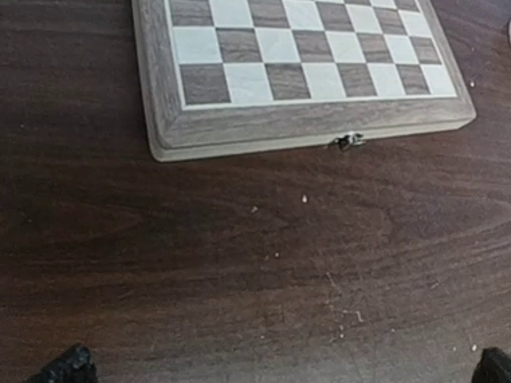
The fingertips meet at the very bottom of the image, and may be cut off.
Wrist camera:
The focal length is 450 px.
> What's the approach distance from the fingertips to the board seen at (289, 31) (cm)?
27.9 centimeters
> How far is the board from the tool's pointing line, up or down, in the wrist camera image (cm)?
2.8 centimeters up
